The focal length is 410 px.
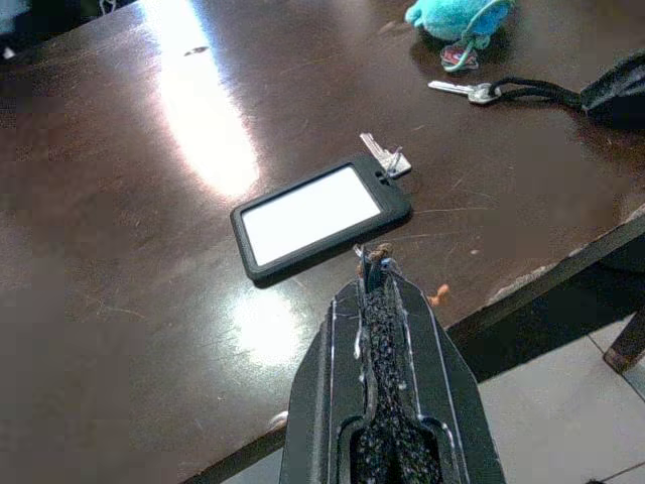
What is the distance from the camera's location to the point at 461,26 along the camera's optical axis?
0.998 feet

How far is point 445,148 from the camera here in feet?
0.848

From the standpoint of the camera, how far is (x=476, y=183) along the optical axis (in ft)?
0.773

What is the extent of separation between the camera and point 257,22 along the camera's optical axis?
18.23 inches

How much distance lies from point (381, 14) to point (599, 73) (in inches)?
8.17

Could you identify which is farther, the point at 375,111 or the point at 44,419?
the point at 375,111

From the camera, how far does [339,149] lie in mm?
284

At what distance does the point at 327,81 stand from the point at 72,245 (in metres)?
0.231

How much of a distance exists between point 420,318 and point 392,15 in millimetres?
378

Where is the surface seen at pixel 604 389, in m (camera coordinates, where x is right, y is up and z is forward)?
(0.517, -0.275, 0.773)

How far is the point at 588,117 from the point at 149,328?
27.9 centimetres

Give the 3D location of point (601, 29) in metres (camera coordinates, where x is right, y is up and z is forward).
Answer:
(0.193, 0.149, 0.292)

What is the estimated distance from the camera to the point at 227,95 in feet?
1.229

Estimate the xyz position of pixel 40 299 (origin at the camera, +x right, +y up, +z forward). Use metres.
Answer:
(-0.180, -0.037, 0.262)

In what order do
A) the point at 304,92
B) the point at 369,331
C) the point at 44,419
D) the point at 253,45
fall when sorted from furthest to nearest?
1. the point at 253,45
2. the point at 304,92
3. the point at 44,419
4. the point at 369,331

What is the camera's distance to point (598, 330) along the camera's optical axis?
32.86 inches

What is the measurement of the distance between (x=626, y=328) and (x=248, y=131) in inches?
30.95

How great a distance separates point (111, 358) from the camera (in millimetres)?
221

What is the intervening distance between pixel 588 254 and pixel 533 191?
42 millimetres

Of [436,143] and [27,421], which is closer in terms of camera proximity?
[27,421]

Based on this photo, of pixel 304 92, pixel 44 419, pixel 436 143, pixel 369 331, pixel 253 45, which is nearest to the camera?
pixel 369 331

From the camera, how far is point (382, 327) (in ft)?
0.278

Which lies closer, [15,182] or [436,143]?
[436,143]
